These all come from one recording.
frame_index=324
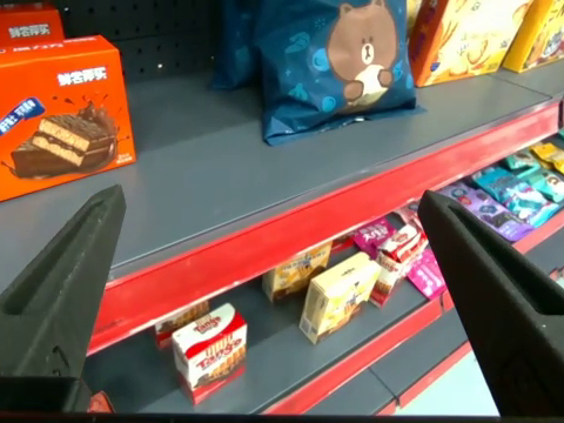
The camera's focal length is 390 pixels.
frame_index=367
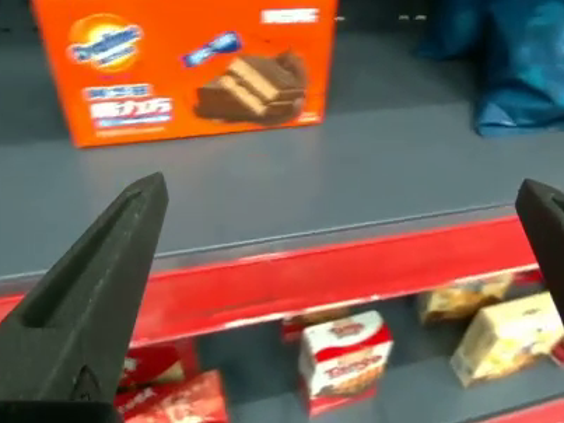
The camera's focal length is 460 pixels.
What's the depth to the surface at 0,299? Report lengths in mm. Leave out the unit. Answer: 238
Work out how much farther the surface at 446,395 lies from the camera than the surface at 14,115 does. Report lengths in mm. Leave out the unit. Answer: 278
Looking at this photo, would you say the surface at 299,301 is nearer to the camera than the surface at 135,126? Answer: Yes
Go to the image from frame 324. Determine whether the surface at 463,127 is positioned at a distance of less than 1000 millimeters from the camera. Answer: Yes
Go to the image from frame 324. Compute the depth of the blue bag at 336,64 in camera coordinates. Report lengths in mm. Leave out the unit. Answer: 386
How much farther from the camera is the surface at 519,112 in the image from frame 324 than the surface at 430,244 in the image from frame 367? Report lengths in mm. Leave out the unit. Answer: 206
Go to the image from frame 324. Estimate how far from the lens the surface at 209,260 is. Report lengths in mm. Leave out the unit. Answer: 290
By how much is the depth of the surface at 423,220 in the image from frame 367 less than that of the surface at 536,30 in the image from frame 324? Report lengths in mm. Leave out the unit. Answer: 290
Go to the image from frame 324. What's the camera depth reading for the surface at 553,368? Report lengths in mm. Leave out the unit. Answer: 74
